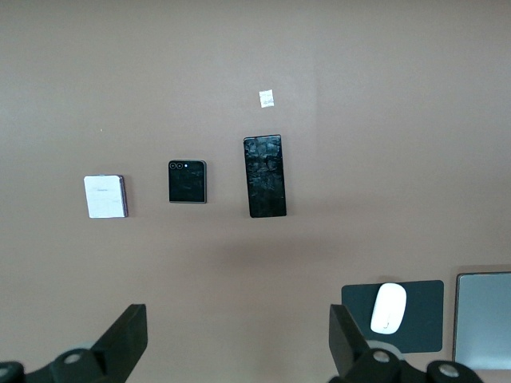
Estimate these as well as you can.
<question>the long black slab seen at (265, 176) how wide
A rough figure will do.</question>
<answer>3 inches.</answer>
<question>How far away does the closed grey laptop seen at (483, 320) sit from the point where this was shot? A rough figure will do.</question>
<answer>25 inches.</answer>
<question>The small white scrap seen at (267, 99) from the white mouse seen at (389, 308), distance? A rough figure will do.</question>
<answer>19 inches.</answer>
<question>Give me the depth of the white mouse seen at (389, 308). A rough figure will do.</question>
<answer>24 inches.</answer>
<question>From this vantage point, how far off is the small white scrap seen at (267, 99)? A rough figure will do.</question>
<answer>23 inches.</answer>
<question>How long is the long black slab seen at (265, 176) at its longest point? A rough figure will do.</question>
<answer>6 inches.</answer>
